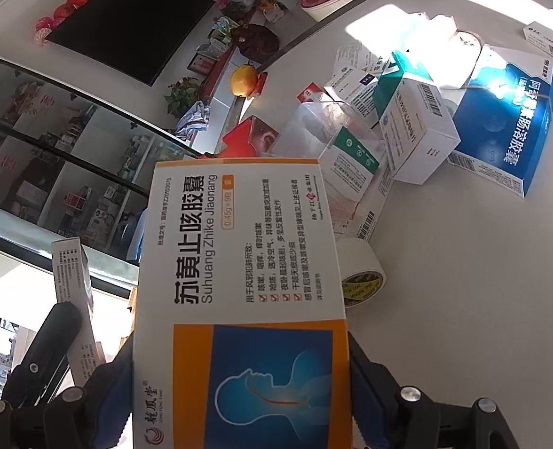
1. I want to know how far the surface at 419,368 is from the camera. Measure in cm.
approximately 16.0 centimeters
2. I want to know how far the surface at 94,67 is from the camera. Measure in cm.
approximately 166.8 centimeters
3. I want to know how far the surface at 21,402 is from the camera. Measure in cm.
approximately 7.1 centimeters
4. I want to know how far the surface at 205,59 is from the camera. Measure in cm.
approximately 248.9 centimeters
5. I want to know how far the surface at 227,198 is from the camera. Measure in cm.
approximately 11.9 centimeters
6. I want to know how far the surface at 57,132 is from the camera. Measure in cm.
approximately 132.3 centimeters
